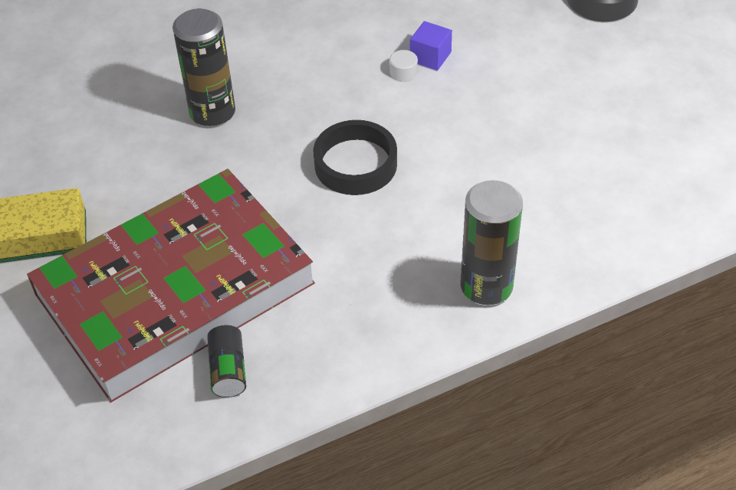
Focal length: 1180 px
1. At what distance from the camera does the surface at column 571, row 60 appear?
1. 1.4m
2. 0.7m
1.
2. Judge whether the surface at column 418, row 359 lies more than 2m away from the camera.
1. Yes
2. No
2.
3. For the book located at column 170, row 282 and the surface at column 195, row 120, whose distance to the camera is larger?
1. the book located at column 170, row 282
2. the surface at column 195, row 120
2.
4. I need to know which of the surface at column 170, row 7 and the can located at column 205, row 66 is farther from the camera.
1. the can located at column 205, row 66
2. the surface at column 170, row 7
2.
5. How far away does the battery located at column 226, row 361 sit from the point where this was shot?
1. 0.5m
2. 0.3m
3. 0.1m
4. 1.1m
4.
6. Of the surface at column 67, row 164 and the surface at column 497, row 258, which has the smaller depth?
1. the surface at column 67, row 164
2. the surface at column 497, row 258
2.
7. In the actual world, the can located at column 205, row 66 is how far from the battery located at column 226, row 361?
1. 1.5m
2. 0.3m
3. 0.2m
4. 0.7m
2.
